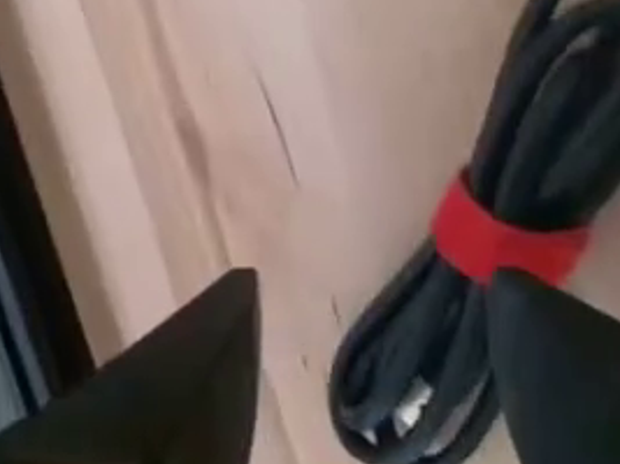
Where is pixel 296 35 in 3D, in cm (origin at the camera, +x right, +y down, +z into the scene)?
(-0.3, -4.7, 17.7)

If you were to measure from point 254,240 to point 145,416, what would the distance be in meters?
0.135

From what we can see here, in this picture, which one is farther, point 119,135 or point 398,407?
point 119,135

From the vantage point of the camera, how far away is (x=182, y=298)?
21.8 centimetres

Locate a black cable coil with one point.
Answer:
(528, 193)

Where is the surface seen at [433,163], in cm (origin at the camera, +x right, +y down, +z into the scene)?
(2.8, -1.6, 16.9)

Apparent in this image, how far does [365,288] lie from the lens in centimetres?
18.7

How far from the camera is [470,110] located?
0.529ft

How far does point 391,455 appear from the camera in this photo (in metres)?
0.176

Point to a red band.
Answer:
[507,244]

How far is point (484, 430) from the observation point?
0.548 feet

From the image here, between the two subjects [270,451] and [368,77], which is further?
[270,451]

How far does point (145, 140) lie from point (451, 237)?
10.0cm

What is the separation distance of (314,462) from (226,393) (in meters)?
0.138

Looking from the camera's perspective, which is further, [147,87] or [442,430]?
[147,87]

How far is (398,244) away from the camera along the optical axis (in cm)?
17.9

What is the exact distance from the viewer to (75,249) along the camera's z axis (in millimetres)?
234

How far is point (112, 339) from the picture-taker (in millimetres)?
237
